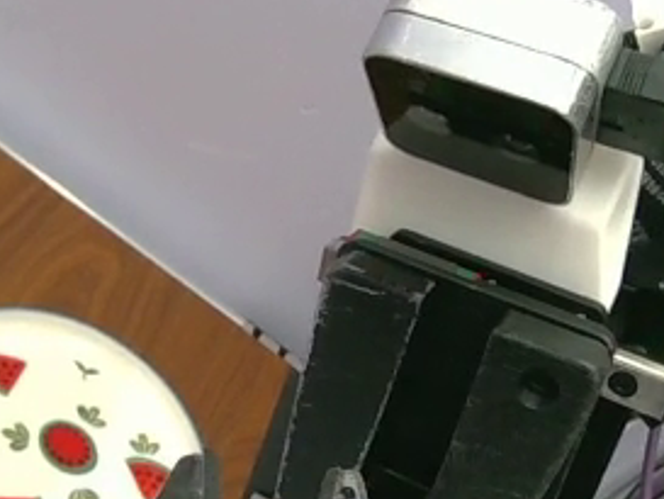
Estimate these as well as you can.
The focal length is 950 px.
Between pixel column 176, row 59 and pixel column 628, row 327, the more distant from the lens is pixel column 176, row 59.
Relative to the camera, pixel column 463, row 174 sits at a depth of 19.8 cm.
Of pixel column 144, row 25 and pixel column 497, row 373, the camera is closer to pixel column 497, row 373.
